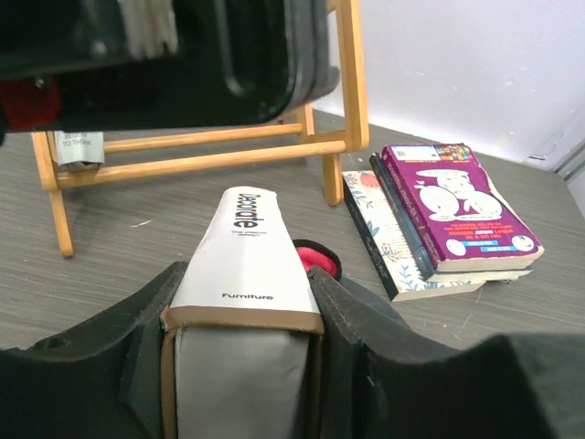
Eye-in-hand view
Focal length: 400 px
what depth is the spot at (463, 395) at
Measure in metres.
0.046 metres
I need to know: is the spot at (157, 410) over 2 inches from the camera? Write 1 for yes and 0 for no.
1
